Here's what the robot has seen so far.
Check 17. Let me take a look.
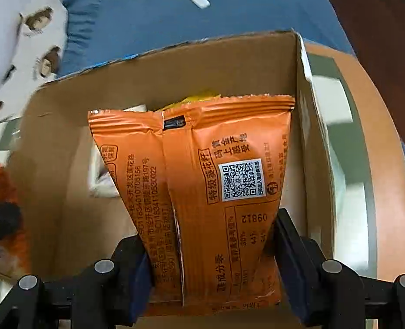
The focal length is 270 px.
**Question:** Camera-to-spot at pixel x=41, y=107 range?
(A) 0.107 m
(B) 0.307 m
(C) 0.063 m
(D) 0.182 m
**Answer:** B

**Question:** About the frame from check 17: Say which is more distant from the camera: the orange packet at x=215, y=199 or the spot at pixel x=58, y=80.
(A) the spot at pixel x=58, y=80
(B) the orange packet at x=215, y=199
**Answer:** A

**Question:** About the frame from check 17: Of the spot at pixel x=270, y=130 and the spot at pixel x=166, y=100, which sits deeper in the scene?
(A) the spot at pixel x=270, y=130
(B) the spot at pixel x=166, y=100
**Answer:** B

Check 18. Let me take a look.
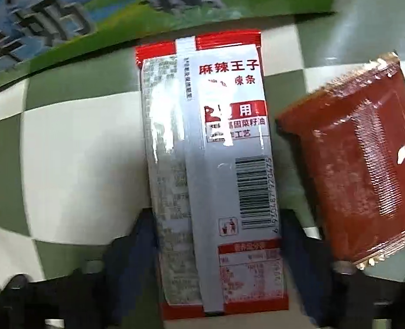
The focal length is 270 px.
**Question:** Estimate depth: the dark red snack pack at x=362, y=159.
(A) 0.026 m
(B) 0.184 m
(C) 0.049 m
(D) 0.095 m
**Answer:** D

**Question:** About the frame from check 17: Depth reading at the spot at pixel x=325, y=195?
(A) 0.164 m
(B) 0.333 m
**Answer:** A

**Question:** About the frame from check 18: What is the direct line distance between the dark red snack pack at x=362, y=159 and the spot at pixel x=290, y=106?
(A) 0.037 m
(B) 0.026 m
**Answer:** A

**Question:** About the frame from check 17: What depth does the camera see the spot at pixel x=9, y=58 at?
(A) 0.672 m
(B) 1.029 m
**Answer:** B

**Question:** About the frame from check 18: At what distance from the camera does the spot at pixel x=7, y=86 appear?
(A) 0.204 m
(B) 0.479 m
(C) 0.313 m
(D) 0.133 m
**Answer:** D

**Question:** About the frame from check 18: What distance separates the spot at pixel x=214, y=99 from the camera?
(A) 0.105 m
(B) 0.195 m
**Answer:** A

